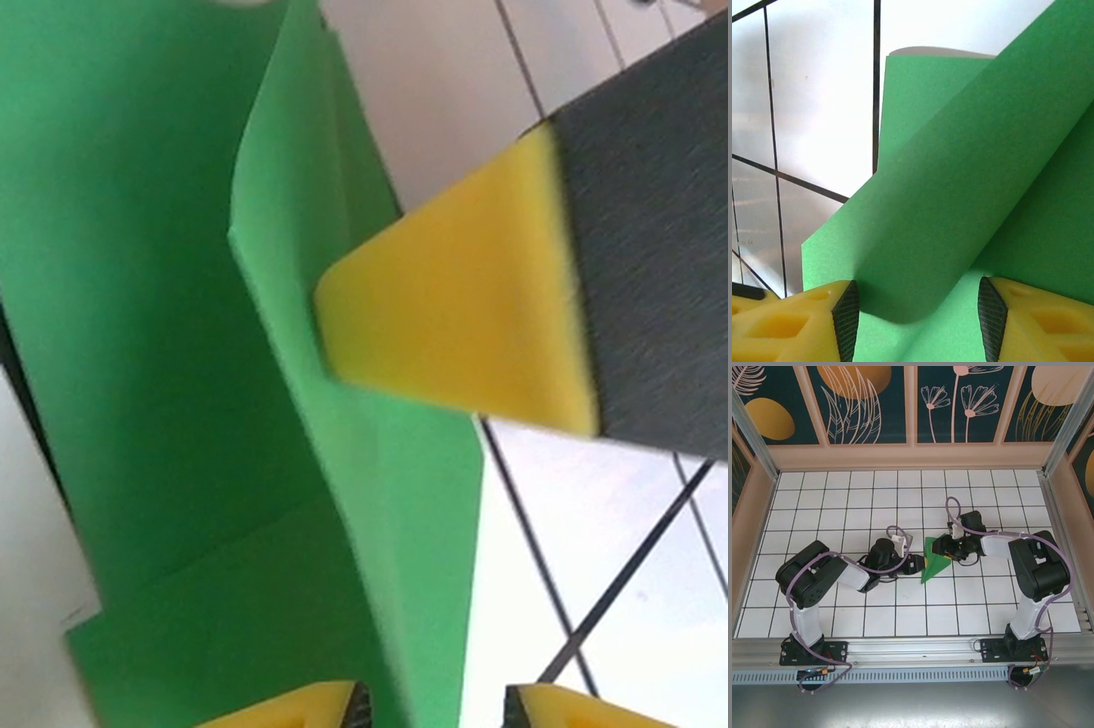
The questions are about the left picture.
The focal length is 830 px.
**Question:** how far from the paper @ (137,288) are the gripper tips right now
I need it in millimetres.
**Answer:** Roughly 79 millimetres.

